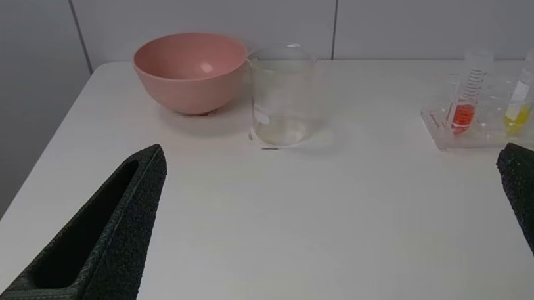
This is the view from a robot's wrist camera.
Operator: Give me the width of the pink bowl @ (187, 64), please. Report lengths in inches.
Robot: My estimate is 5.0 in.
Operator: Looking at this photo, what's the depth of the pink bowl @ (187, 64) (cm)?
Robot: Roughly 60.9 cm.
